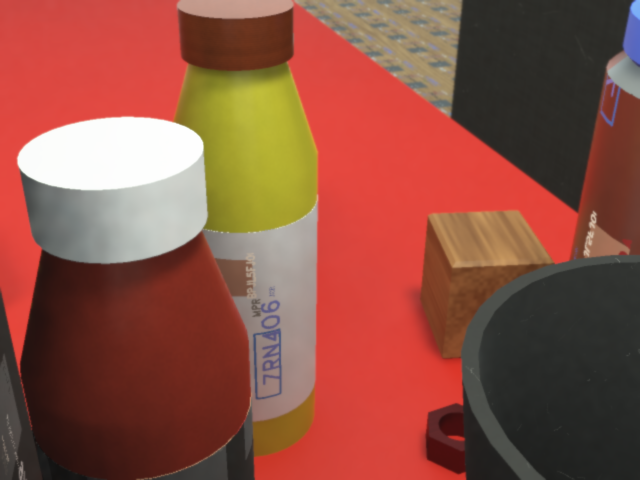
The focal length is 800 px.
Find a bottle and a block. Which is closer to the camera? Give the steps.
Bottle: at (258, 196), depth ≈ 21.1 cm
Block: at (472, 267), depth ≈ 28.0 cm
Depths: 21.1 < 28.0
Closer: bottle
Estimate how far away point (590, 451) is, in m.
0.185
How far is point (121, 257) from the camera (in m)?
0.127
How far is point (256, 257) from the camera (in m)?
0.219
